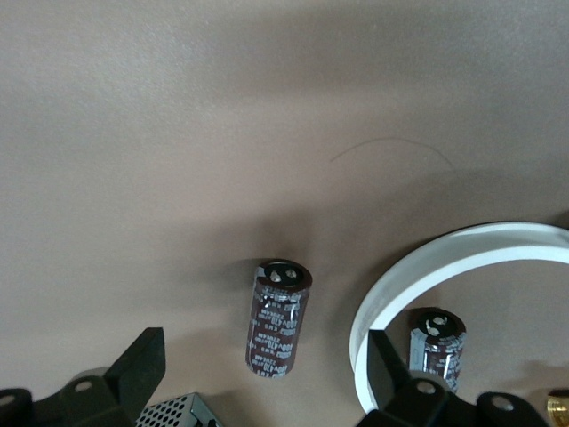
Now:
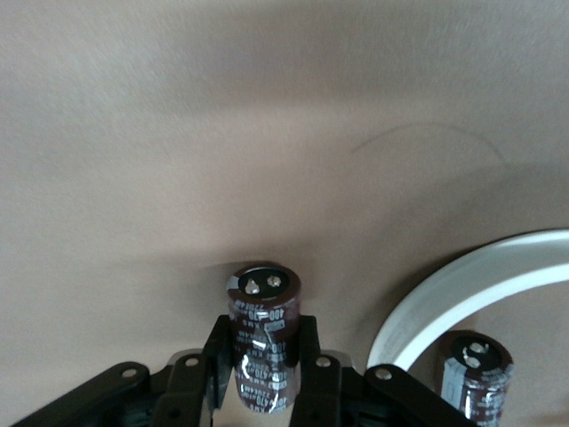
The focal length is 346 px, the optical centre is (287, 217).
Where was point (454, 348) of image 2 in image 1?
[419, 321]
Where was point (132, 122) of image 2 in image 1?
[156, 139]
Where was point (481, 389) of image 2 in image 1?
[438, 352]
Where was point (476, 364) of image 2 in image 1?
[436, 333]
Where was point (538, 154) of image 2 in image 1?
[480, 161]
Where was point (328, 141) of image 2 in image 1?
[311, 153]
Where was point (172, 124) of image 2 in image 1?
[187, 140]
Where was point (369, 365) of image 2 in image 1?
[350, 336]
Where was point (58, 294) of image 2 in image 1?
[94, 277]
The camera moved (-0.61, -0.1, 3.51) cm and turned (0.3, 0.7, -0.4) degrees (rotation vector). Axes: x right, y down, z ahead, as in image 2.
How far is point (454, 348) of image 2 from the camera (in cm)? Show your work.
Same point in image 1: (419, 321)
Lens distortion: small
With the camera's turn undone = (419, 321) rotated by (-0.3, -0.7, 0.4) degrees = (414, 323)
Shift in x = 414 - 454 = -40 px
Pixels from centre = 414 - 287 = 127 px
Depth = (focal length · move right - pixels from centre · move ahead) / shift = (346 · (-0.61) - 127 · 3.51) / (-40) = (-211.06 - 445.77) / (-40) = -656.83 / (-40) = 16.4 cm
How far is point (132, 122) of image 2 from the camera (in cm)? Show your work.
Same point in image 1: (156, 139)
Lens distortion: small
With the camera's turn undone = (156, 139) rotated by (-0.3, -0.7, 0.4) degrees = (152, 140)
Shift in x = 152 - 132 = 20 px
Pixels from centre = 152 - 287 = -135 px
Depth = (focal length · move right - pixels from centre · move ahead) / shift = (346 · (-0.61) - (-135) · 3.51) / 20 = (-211.06 - (-473.85)) / 20 = 262.79 / 20 = 13.1 cm
